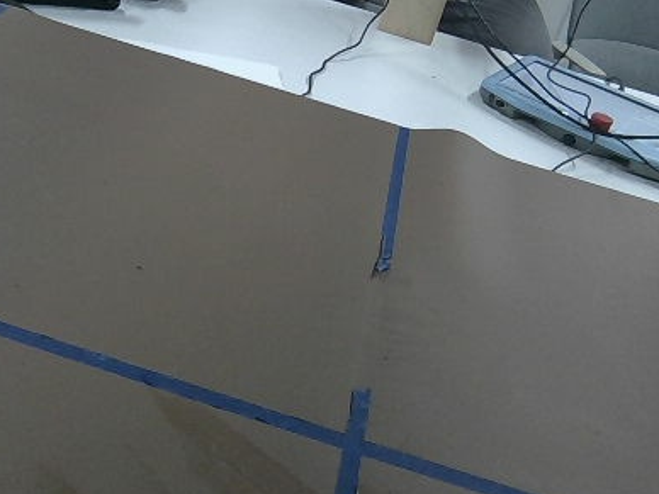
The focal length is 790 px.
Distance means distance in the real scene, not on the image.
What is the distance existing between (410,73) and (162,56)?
0.520m

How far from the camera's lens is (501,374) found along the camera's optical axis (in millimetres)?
480

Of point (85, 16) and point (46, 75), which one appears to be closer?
point (46, 75)

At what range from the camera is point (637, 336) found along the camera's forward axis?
551 millimetres

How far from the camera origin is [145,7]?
43.69 inches

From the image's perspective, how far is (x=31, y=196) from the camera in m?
0.499

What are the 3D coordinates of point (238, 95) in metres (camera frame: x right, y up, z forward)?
(-0.082, 0.136, 0.701)

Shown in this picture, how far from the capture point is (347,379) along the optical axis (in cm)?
44.0

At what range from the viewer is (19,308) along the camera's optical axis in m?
0.415

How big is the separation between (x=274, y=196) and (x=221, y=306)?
139mm

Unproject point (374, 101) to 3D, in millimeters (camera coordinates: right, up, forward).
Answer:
(60, 194, 1043)

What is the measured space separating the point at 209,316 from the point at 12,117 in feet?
0.808

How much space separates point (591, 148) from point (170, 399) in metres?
0.800

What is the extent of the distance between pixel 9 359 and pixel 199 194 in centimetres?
20.3

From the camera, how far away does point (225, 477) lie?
0.365 metres

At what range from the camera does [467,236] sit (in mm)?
602

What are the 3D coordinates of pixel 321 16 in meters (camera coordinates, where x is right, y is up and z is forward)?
(-0.012, 0.378, 1.273)

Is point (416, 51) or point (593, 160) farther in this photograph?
point (416, 51)

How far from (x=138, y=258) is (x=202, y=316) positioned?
0.061 m

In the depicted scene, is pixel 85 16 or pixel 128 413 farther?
pixel 85 16

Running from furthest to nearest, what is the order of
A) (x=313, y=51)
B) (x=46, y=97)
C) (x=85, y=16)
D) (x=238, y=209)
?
(x=313, y=51), (x=85, y=16), (x=46, y=97), (x=238, y=209)

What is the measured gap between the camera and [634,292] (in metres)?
0.598

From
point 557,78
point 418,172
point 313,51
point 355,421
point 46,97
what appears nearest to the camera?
point 355,421
